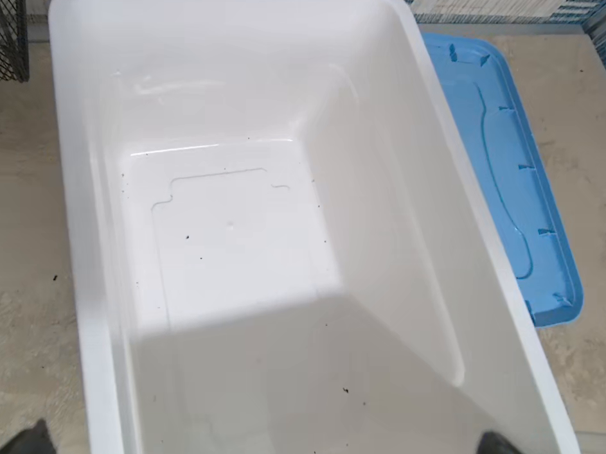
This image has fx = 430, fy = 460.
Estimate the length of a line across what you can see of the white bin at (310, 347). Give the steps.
Real size ≈ 23.2 cm
Edge pixels: (77, 306), (508, 263)
Size in pixels = √((508 − 77)² + (306 − 263)²) = 433 px
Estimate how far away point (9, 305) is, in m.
0.34
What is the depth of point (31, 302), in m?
0.34
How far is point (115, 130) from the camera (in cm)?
34.7
